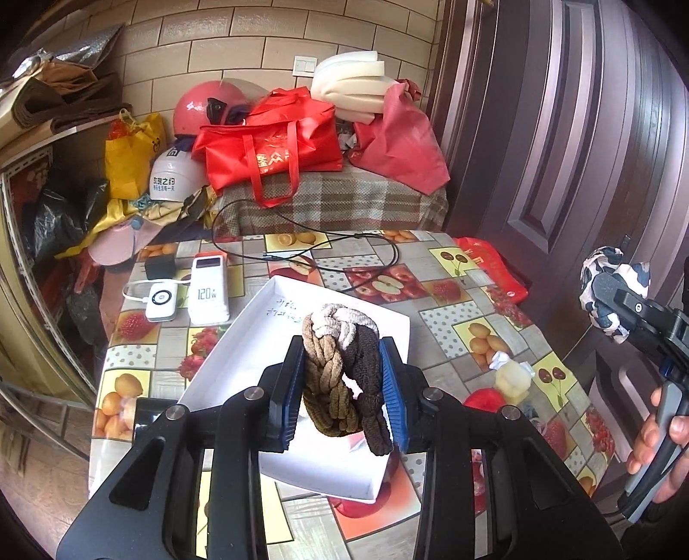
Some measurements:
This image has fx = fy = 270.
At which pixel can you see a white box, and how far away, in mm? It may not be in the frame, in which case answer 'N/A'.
(241, 344), 377 millimeters
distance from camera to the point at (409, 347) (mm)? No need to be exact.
431 millimeters
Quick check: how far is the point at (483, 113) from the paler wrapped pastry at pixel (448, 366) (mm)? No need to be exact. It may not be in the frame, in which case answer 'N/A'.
N/A
